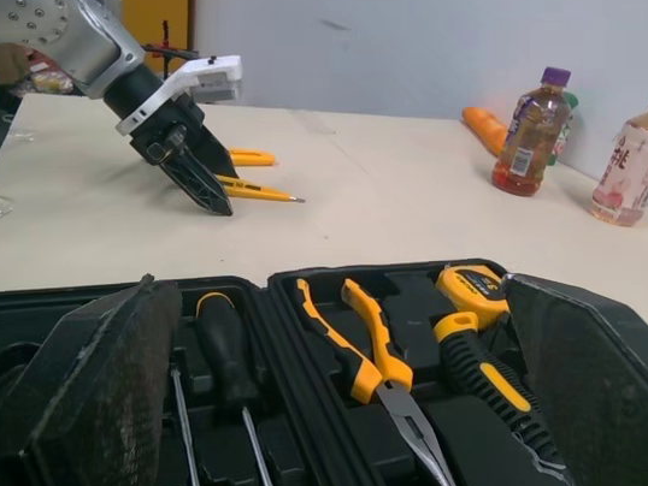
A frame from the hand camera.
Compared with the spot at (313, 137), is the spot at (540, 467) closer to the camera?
yes
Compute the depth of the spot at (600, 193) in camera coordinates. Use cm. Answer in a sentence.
The image puts the spot at (600, 193) at a depth of 58.0 cm.
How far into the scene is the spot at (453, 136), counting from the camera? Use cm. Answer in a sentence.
The depth of the spot at (453, 136) is 79.0 cm.
